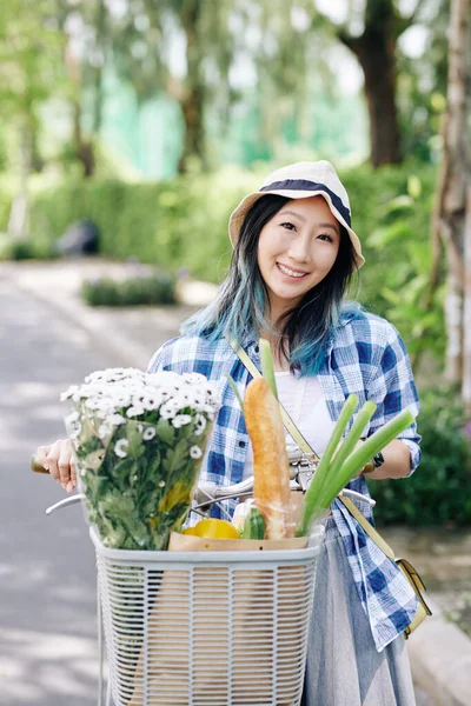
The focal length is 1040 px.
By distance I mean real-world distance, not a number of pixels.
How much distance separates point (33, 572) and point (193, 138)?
17.4m

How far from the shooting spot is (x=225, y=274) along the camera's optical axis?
8.57 ft

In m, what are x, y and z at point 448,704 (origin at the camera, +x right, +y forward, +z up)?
(0.76, 3.70, -1.25)

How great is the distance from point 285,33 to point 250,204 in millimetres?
12155

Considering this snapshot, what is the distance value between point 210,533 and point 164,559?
4.0 inches

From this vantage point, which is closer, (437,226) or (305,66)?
(437,226)

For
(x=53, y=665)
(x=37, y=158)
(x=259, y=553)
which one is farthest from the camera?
(x=37, y=158)

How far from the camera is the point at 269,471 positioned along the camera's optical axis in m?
1.65

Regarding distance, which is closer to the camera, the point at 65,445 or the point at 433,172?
the point at 65,445

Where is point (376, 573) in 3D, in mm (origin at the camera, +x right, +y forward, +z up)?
(301, 2221, -472)

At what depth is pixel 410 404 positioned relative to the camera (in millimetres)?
2398

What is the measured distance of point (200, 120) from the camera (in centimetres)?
2156

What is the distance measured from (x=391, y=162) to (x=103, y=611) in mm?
14463

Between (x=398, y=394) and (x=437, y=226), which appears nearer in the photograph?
(x=398, y=394)

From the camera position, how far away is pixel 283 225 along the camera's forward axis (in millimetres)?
2279

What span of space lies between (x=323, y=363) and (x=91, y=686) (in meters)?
2.38

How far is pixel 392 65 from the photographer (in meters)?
15.2

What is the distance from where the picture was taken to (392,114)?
15.5 m

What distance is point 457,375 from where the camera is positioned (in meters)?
7.21

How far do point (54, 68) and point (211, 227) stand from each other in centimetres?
1118

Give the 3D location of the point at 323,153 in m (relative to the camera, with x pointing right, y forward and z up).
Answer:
(1.39, 16.48, 3.17)

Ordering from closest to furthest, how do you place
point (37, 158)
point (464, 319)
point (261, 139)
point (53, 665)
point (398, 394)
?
point (398, 394) → point (53, 665) → point (464, 319) → point (261, 139) → point (37, 158)

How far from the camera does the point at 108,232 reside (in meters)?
26.2
